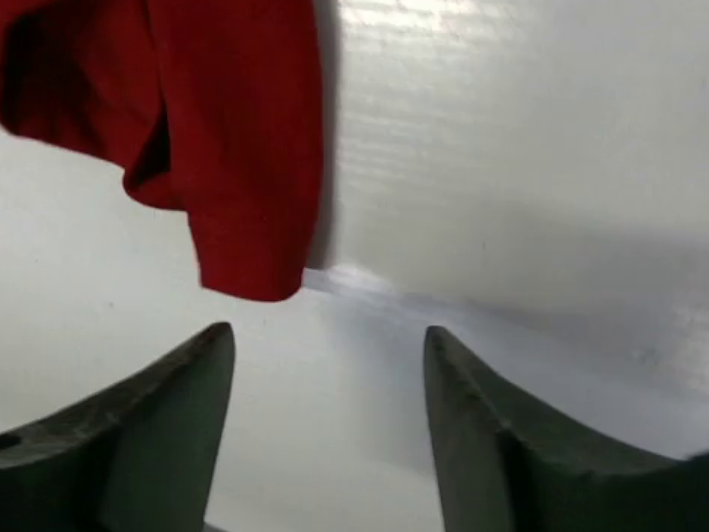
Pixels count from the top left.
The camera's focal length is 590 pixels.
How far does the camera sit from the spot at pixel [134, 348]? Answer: ~0.224 meters.
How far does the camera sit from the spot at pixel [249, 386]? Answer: ~0.207 meters.
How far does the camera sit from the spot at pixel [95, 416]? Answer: ~0.087 meters.
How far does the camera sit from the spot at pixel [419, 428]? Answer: ~0.184 meters.
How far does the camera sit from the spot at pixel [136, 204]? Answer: ~0.202 meters.
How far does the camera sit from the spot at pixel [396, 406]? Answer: ~0.184 meters.
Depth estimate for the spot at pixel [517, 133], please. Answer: ~0.147 meters.
